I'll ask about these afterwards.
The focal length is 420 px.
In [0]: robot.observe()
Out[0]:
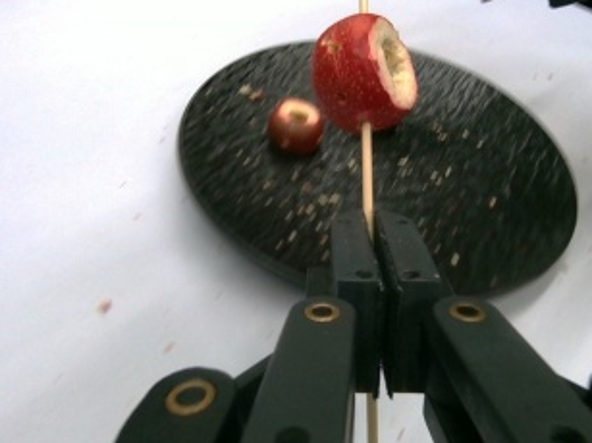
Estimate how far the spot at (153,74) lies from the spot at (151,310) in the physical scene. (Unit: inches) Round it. 7 inches
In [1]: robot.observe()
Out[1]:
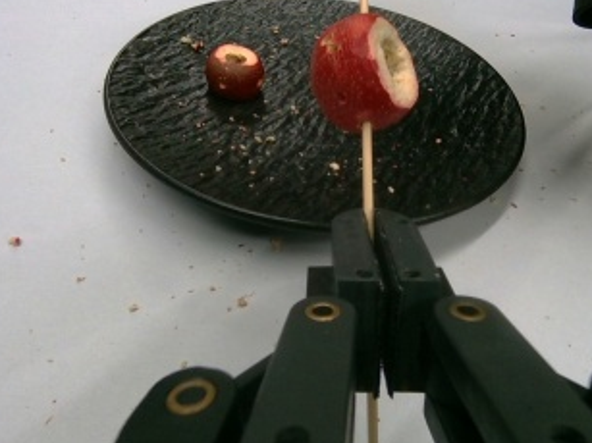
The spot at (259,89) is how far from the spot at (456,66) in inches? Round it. 5 inches
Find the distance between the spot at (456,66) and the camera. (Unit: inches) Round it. 10 inches
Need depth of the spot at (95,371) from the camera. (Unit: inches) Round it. 5 inches
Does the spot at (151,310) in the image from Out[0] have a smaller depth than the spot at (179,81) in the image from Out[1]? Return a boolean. true
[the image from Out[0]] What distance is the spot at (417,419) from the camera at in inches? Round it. 6 inches
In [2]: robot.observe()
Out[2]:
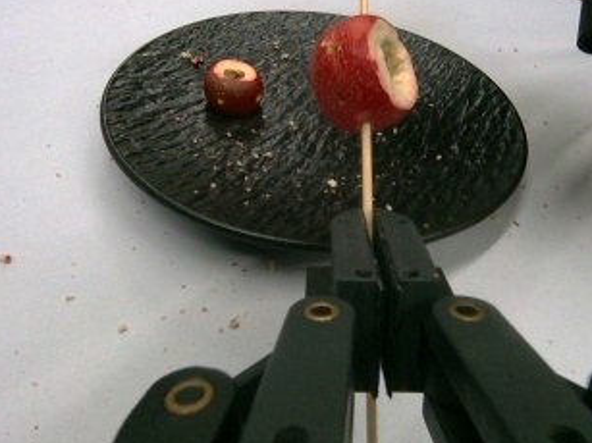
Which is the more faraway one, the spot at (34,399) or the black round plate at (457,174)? the black round plate at (457,174)
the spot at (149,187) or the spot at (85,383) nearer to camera the spot at (85,383)
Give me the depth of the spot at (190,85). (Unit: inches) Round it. 9 inches
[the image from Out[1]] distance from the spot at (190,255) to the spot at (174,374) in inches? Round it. 4 inches
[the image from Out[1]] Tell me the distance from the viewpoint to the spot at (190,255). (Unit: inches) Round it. 6 inches
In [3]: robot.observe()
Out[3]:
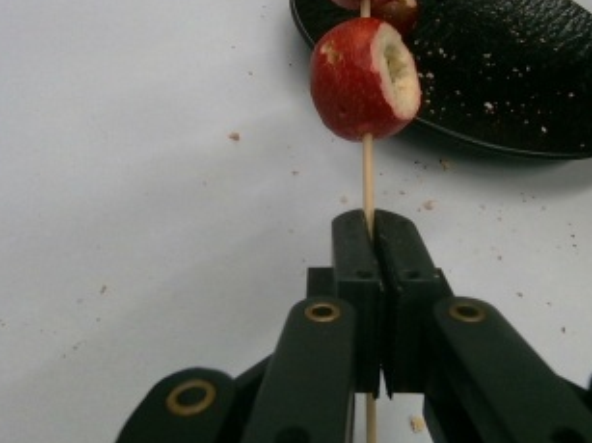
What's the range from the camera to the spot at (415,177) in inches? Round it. 7 inches
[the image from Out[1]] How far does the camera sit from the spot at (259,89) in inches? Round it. 9 inches
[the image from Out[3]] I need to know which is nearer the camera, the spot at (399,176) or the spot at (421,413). the spot at (421,413)
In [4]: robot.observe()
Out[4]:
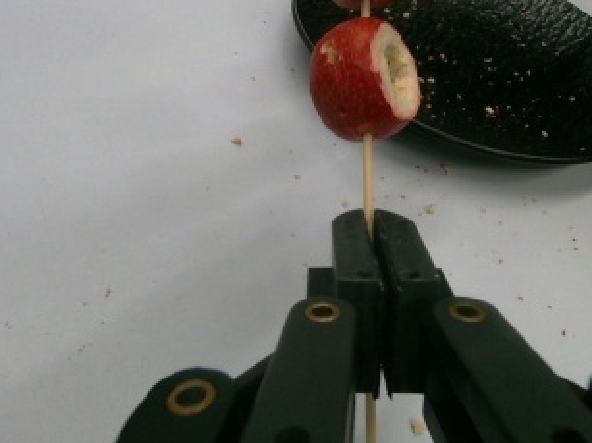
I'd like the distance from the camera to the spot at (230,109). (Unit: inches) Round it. 8 inches
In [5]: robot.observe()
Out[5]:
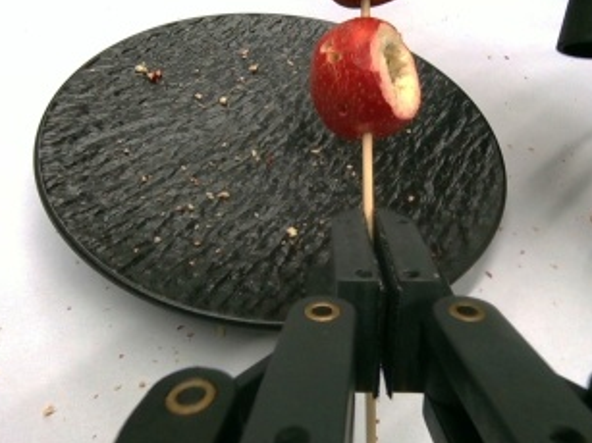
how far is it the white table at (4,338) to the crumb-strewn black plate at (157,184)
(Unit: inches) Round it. 3 inches
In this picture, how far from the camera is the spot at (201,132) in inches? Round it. 8 inches
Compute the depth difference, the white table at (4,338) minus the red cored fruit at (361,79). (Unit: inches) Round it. 2 inches
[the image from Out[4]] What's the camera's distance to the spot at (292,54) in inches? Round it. 9 inches
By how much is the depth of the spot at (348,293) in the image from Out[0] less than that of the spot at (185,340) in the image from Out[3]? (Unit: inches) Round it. 2 inches
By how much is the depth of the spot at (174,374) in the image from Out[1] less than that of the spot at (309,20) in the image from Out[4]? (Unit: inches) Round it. 6 inches
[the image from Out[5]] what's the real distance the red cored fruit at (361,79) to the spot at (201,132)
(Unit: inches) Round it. 5 inches
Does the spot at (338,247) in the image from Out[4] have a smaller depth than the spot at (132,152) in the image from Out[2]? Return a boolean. true
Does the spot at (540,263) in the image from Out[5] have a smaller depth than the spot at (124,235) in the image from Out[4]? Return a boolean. false
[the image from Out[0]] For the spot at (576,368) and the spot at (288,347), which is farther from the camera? the spot at (576,368)
